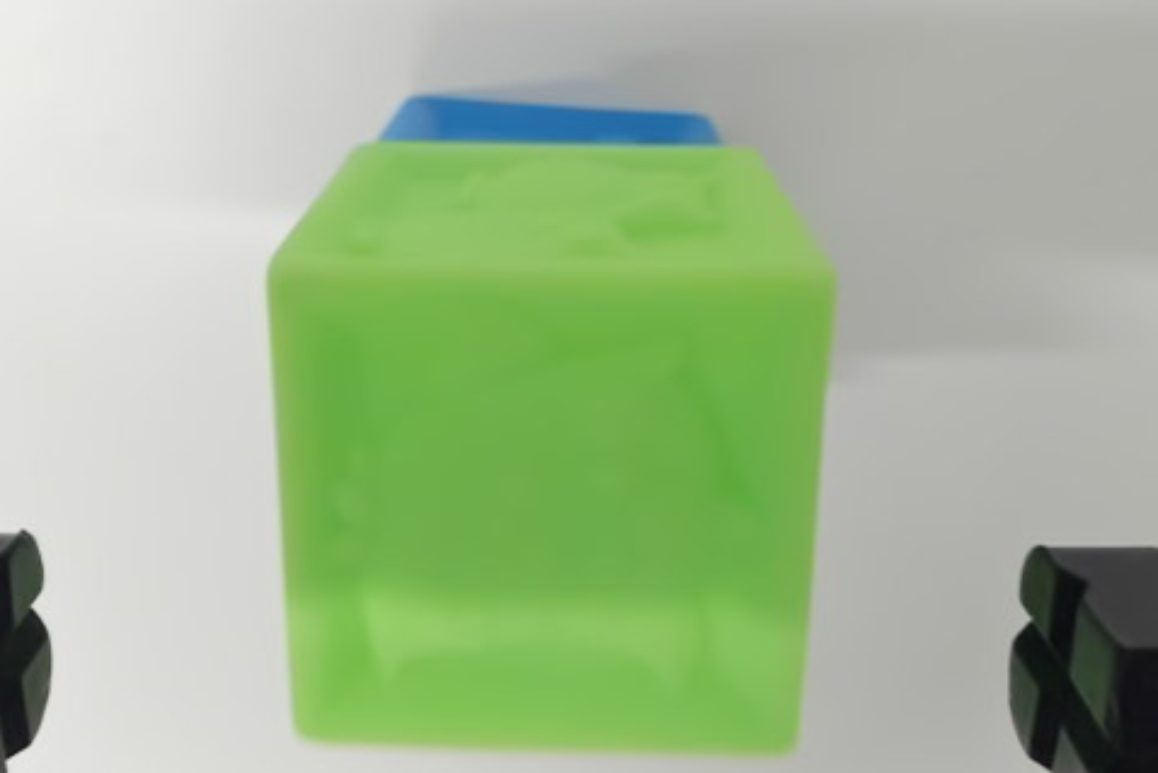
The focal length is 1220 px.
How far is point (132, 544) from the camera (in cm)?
23.9
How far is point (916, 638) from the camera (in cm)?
24.5
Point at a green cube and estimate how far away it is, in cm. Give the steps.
Position in the image: (551, 354)
Endpoints: (279, 441), (816, 451)
Size in pixels = sqrt((816 - 279)^2 + (451 - 441)^2) = 537 px
Real size: about 5.3 cm
Distance from the camera = focal length * real size / size in pixels = 1220 * 5.3 / 537 = 12.0 cm
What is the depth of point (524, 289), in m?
0.12
